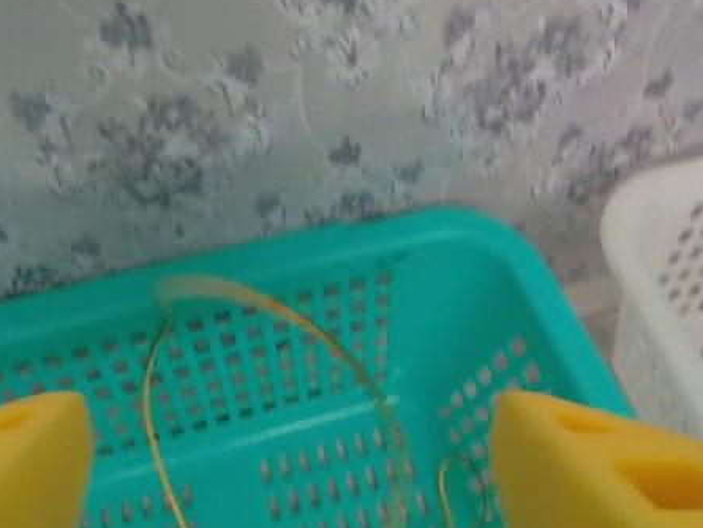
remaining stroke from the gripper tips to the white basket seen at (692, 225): 157 millimeters
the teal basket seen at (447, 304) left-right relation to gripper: Right
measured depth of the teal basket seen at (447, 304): 246 millimeters
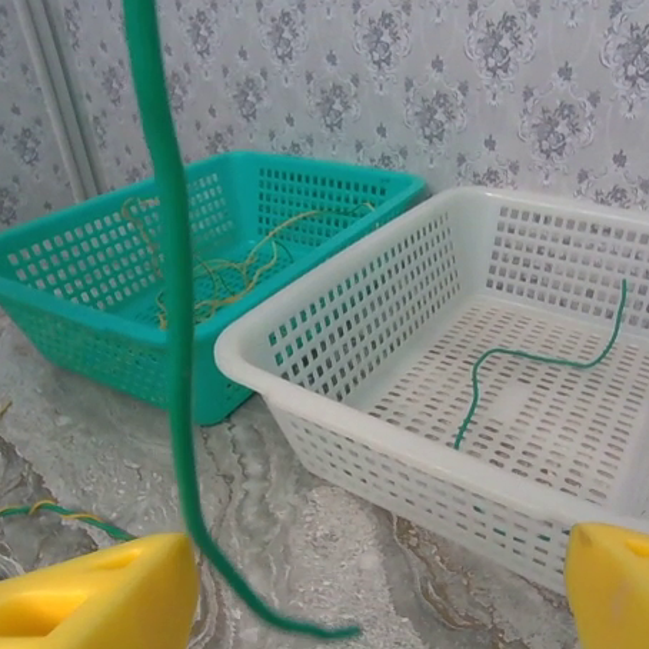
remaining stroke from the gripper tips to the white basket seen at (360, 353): 308 millimeters
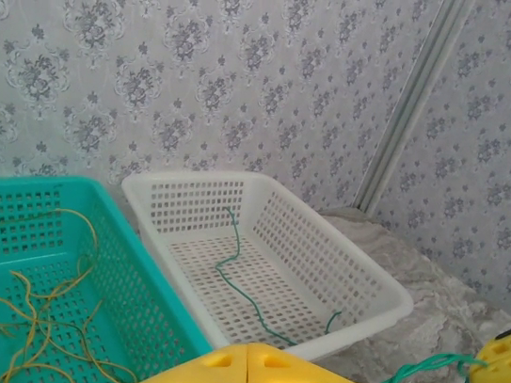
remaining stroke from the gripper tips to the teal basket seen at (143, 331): 216 millimeters
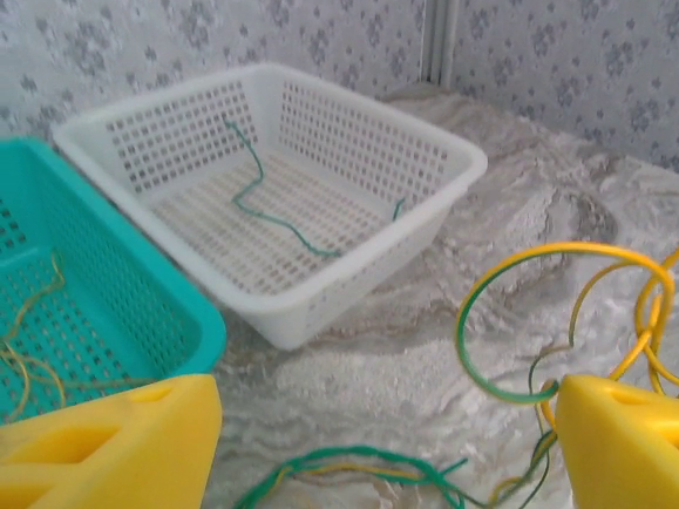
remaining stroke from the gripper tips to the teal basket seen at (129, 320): 217 millimeters
